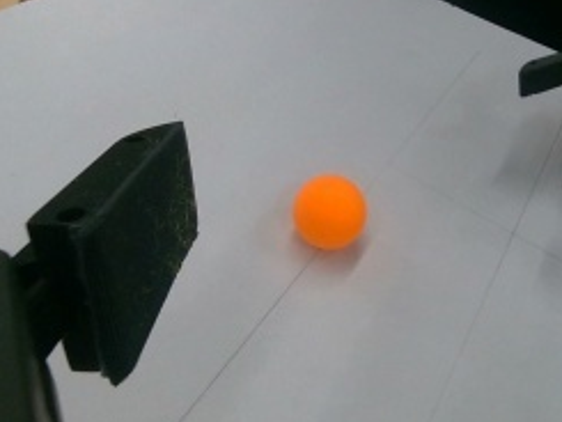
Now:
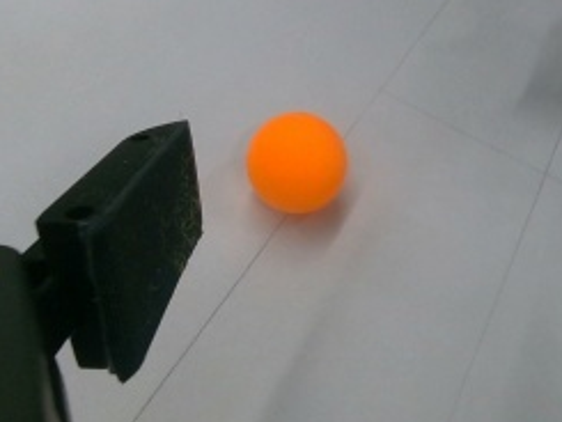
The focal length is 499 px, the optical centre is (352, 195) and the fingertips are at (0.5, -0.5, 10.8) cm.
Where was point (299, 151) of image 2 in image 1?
[335, 201]
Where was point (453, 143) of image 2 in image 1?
[443, 206]
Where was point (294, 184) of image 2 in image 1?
[329, 225]
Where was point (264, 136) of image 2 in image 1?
[308, 189]
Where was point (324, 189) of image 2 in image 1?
[351, 230]
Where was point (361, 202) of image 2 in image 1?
[374, 245]
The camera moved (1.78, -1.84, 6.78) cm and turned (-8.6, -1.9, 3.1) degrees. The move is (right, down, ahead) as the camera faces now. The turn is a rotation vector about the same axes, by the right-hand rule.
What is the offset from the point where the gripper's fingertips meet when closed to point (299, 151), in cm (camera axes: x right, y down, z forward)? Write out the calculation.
Match in image 1: (335, 201)
Lens distortion: small
Without the rotation = (335, 201) rotated by (8.6, 1.9, -3.1) degrees = (350, 126)
Parallax in x = 350 - 299 = 51 px
Pixels from centre = 350 - 352 = -2 px
Depth = (focal length * move right - pixels from centre * move ahead) / parallax = (499 * 1.78 - (-2) * 6.78) / 51 = (888.22 - (-13.56)) / 51 = 901.78 / 51 = 17.7 cm
Right of the camera = (x - centre x) * depth / focal length = (299 - 352) * 17.7 / 499 = -1.9 cm
Down from the camera = (y - centre y) * depth / focal length = (151 - 195) * 17.7 / 499 = -1.6 cm
Offset = (right, down, depth) - fingertips = (-1.9, -1.6, 17.7) - (0.5, -0.5, 10.8) = (-2.4, -1.1, 6.9) cm
If I closed now, would that point be between the fingertips? no
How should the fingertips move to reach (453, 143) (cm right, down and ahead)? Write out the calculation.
Match in image 1: (443, 206)
Lens distortion: small
Without the rotation = (443, 206) rotated by (8.6, 1.9, -3.1) degrees = (460, 125)
Parallax in y = 125 - 143 = -18 px
Pixels from centre = 125 - 195 = -70 px
Depth = (focal length * move down - pixels from centre * move ahead) / parallax = (499 * (-1.84) - (-70) * 6.78) / (-18) = (-918.16 - (-474.6)) / (-18) = -443.56 / (-18) = 24.6 cm
Right of the camera = (x - centre x) * depth / focal length = (453 - 352) * 24.6 / 499 = 5.0 cm
Down from the camera = (y - centre y) * depth / focal length = (143 - 195) * 24.6 / 499 = -2.6 cm
Offset = (right, down, depth) - fingertips = (5.0, -2.6, 24.6) - (0.5, -0.5, 10.8) = (4.5, -2.1, 13.8) cm
If I closed now, would that point be between the fingertips? no
